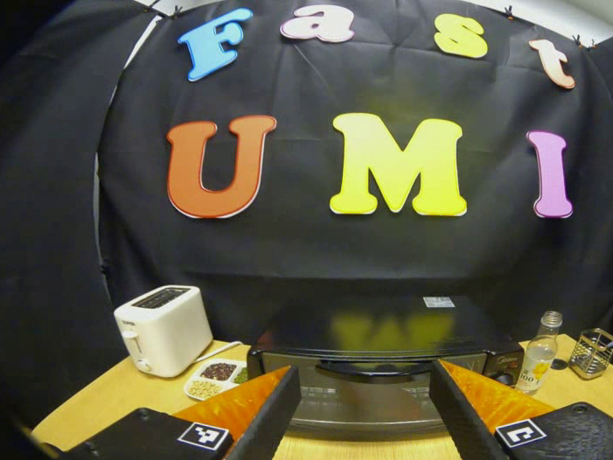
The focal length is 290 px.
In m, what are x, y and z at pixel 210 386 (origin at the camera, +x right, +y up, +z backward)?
(-0.191, -0.306, -0.409)

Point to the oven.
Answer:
[370,366]

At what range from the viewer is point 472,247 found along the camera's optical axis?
1.917 ft

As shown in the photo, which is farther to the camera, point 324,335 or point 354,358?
point 324,335

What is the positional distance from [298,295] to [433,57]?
841 mm

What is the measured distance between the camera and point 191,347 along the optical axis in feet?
1.69

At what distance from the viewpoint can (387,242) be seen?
618mm

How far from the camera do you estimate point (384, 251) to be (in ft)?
2.03

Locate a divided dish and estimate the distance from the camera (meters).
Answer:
(214, 377), 0.440 meters

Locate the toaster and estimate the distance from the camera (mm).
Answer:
(163, 328), 439 mm

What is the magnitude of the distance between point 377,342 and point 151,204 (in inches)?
26.68

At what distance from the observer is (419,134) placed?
2.032ft

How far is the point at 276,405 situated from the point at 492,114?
84.3 centimetres

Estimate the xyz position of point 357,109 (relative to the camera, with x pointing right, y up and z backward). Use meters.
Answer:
(0.115, 0.354, -0.653)

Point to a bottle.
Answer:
(539, 352)

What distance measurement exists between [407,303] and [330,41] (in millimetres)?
814

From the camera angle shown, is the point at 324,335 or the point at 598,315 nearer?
the point at 324,335

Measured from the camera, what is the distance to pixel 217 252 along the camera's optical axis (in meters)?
0.67

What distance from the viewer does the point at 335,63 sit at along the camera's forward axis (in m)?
0.65

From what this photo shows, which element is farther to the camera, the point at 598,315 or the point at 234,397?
the point at 598,315

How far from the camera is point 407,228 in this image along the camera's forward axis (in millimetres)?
613
